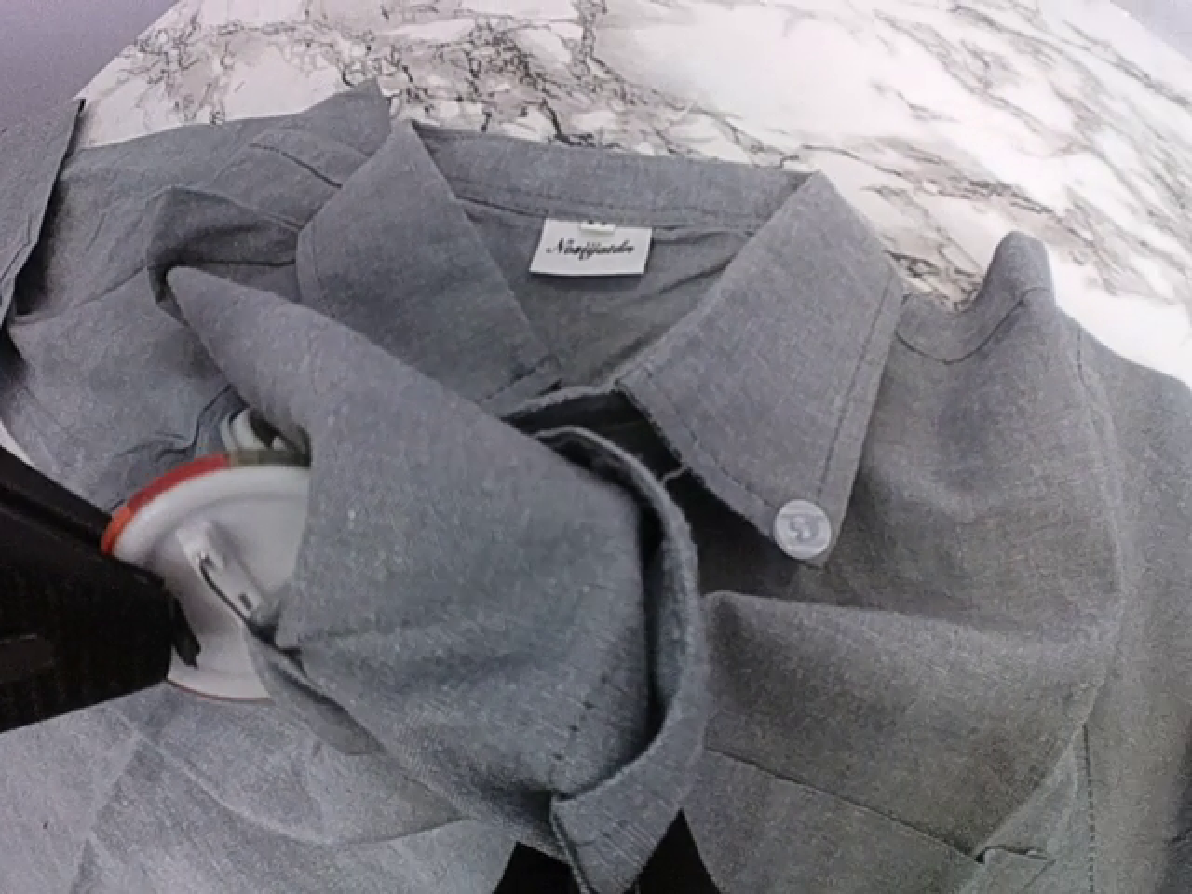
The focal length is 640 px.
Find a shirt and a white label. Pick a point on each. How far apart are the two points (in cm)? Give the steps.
Shirt: at (792, 660), depth ≈ 10.3 cm
White label: at (572, 246), depth ≈ 17.6 cm
Offset in the image plane ≈ 10.1 cm
Depth offset = 17.6 - 10.3 = 7.3 cm
Straight-line distance = √(offset in the image plane² + depth offset²) = √(10.1² + 7.3²) = 12.5 cm
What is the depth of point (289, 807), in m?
0.12
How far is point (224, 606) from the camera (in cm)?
6.8
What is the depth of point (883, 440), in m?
0.13
